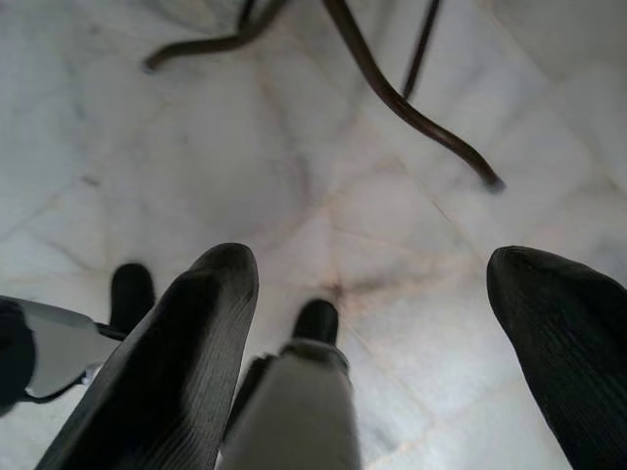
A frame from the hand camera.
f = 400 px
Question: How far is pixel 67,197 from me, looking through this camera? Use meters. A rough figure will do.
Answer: 0.68 meters

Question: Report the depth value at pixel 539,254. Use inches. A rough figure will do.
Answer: 3 inches

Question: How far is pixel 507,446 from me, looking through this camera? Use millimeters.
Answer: 620 millimeters

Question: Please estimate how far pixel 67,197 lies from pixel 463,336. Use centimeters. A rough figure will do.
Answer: 71 centimeters

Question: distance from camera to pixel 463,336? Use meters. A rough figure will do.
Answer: 0.63 meters

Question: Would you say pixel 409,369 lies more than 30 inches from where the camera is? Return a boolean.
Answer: false

